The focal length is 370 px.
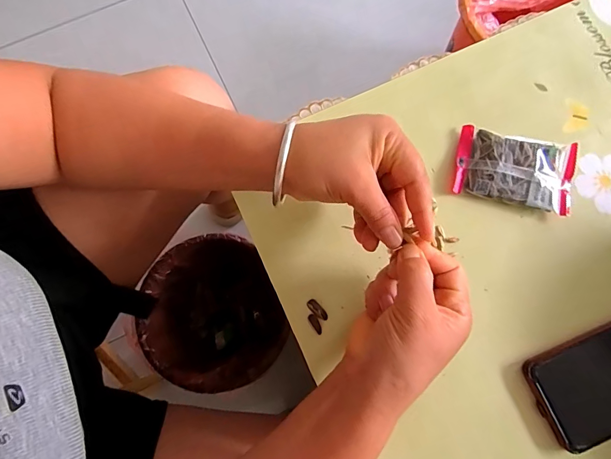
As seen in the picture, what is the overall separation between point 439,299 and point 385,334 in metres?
0.052

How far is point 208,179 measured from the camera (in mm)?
292

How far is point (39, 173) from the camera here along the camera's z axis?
11.75 inches

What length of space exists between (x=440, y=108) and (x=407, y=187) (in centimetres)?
14.8

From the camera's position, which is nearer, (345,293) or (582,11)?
(345,293)

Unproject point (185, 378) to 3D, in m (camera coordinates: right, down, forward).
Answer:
(-0.171, 0.214, 0.534)

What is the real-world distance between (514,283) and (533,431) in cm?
12.2

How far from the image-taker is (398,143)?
0.256 meters

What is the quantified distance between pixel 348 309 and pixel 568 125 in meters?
0.279

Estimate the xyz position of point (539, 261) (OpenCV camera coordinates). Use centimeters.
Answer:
(21.2, 2.9, 33.7)

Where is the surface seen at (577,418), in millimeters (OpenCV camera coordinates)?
(223, 156, 307)

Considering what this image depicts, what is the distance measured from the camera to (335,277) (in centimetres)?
33.0

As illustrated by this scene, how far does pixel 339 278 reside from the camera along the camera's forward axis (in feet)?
1.082

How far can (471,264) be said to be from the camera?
337 mm

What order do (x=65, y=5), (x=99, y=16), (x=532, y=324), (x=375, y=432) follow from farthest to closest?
1. (x=65, y=5)
2. (x=99, y=16)
3. (x=532, y=324)
4. (x=375, y=432)

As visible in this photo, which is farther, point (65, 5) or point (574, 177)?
point (65, 5)

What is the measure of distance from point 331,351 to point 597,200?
28.4 centimetres

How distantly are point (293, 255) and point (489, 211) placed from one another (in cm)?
18.6

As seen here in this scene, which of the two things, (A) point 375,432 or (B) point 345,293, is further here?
(B) point 345,293

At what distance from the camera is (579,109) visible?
0.366m

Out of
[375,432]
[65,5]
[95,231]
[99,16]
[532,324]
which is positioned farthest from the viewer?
[65,5]

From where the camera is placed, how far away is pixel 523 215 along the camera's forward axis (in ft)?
1.131

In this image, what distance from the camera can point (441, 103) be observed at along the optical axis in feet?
1.197
